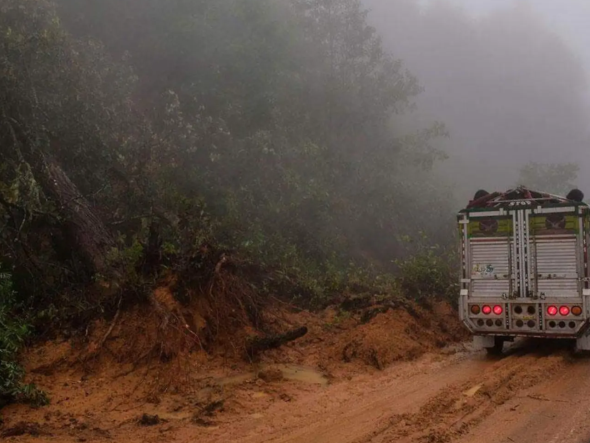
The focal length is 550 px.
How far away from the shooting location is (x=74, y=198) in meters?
10.6

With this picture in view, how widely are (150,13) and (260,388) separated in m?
15.5

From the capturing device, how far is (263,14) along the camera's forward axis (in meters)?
19.3

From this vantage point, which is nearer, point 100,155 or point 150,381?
point 150,381

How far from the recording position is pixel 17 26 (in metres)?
11.8

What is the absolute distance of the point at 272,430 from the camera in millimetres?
6064

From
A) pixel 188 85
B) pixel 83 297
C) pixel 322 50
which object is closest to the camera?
pixel 83 297

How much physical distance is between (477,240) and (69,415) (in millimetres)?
6978

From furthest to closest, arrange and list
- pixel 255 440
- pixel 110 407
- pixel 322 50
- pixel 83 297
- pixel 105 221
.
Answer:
pixel 322 50, pixel 105 221, pixel 83 297, pixel 110 407, pixel 255 440

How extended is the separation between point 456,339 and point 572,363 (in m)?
2.75

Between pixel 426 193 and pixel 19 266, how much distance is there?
57.7 feet

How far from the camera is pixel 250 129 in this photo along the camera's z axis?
17951 millimetres

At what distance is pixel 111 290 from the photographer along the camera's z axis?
9280 millimetres

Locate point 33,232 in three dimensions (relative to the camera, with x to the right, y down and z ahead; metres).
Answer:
(-5.24, 0.21, 10.90)

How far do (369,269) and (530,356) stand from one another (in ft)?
27.8

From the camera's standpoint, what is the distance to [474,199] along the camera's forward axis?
10.9m

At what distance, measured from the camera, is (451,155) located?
147ft

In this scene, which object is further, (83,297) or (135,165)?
(135,165)

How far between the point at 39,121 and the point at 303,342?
7.33 meters

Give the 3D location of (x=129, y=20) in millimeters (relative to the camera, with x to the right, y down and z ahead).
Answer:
(-5773, -7015, 19113)

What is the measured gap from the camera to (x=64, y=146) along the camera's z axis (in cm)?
1243

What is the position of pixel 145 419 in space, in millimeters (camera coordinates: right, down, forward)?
(-1748, 2314, 6425)

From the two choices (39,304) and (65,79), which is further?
(65,79)
